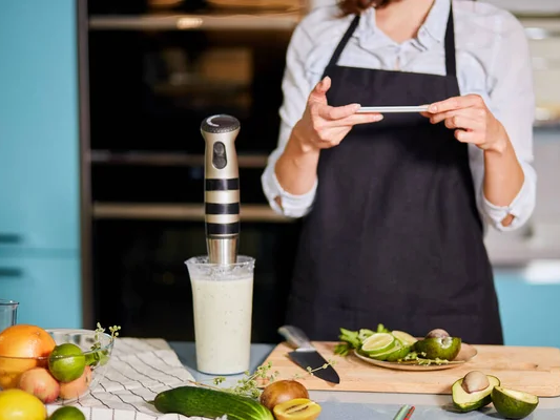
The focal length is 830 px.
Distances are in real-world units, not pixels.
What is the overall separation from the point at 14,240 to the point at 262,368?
1.63 metres

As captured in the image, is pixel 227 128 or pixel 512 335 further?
pixel 512 335

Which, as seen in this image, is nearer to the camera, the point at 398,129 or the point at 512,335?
the point at 398,129

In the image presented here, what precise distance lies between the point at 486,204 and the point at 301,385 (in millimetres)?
654

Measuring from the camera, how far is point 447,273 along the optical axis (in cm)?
165

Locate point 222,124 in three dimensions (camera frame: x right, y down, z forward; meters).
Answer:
(-0.09, -0.13, 1.26)

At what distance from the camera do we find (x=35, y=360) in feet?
3.43

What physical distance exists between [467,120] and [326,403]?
20.2 inches

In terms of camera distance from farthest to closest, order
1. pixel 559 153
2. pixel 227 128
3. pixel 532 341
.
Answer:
pixel 559 153, pixel 532 341, pixel 227 128

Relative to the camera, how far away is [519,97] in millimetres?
1591

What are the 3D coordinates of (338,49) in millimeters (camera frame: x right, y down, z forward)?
(123, -335, 1732)

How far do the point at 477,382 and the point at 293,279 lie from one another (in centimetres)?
69

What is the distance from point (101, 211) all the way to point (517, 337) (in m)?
1.30

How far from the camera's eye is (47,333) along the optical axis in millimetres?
1138

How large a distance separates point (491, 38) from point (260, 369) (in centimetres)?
88

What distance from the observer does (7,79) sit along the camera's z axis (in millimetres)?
2553

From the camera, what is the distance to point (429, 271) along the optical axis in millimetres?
1649

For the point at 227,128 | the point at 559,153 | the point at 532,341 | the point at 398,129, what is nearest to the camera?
the point at 227,128

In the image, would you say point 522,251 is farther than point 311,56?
Yes

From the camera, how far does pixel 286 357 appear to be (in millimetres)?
1328

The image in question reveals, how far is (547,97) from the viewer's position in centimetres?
267

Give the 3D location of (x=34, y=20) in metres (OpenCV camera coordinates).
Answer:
(-0.74, -0.57, 2.52)

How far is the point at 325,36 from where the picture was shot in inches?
69.3
